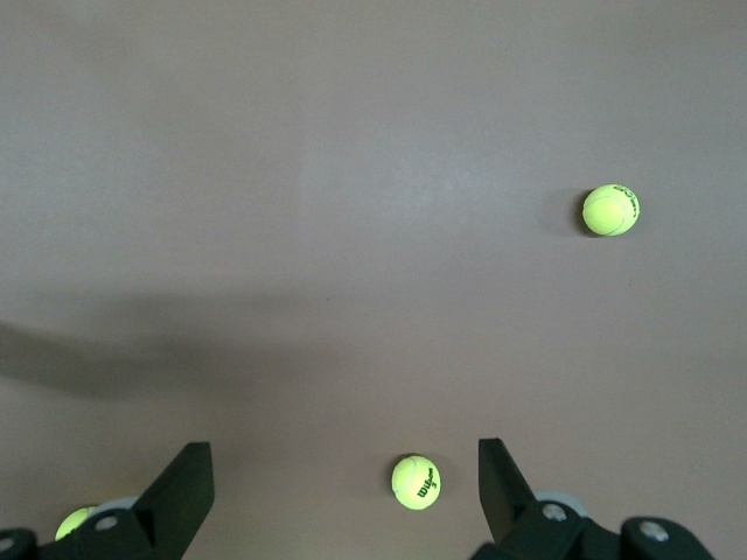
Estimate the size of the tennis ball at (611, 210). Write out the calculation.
Real size ~ 6.4 cm
Endpoints: (611, 184), (611, 235)
Size in pixels = 235 - 184 = 51 px
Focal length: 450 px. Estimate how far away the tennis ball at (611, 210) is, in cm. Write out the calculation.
Distance = focal length * real size / size in pixels = 450 * 6.4 / 51 = 56.5 cm
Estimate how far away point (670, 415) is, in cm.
66.4
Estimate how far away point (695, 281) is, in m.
0.639
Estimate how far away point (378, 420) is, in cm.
65.0
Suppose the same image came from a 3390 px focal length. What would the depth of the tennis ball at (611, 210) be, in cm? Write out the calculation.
Distance = focal length * real size / size in pixels = 3390 * 6.4 / 51 = 425.4 cm
